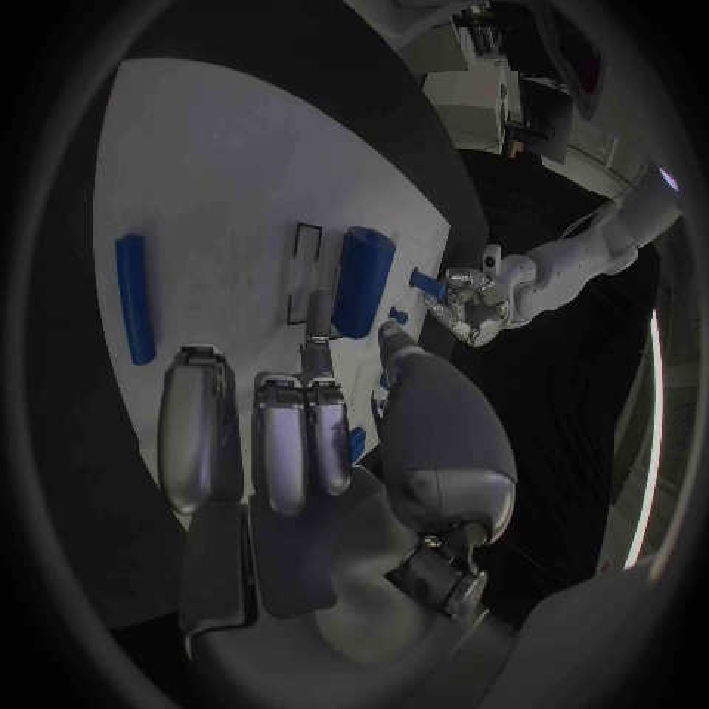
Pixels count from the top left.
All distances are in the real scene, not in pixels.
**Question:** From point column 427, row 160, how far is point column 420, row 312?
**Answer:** Approx. 174 mm

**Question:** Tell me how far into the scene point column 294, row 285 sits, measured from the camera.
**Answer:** Approx. 133 mm

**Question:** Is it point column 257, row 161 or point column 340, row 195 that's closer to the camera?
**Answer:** Point column 257, row 161

